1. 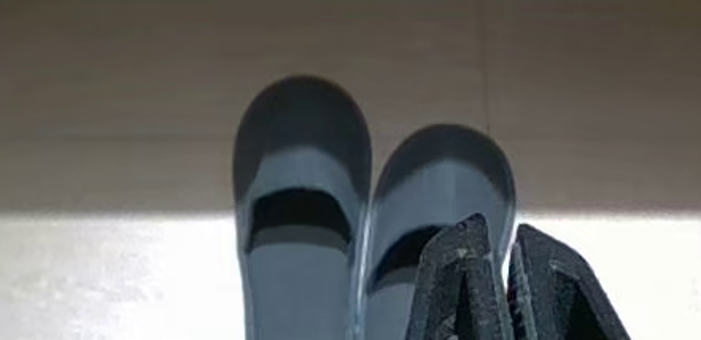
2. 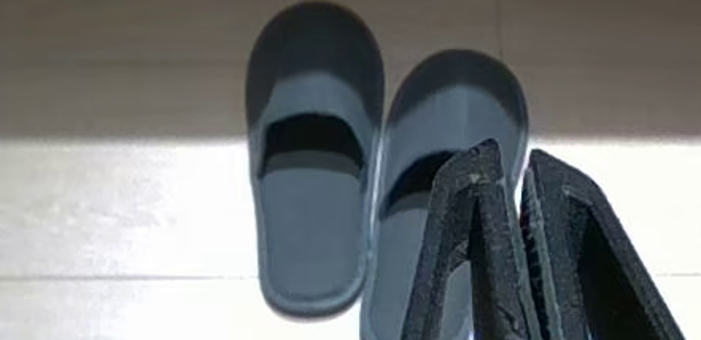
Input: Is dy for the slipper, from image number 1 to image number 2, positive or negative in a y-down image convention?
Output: negative
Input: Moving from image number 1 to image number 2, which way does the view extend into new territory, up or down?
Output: down
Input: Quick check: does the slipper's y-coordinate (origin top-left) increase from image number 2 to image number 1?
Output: yes
